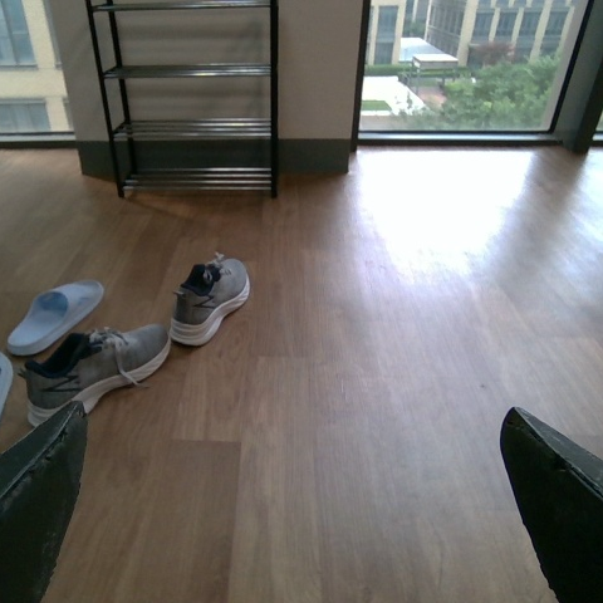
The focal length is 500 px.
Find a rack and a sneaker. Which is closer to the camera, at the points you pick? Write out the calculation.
Rack: at (260, 176), depth ≈ 165.4 cm
Sneaker: at (212, 292), depth ≈ 91.5 cm
Compare the depths: 91.5 < 165.4
Answer: sneaker
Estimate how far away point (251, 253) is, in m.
1.247
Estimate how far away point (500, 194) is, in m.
1.567
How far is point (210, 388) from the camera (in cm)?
83.4
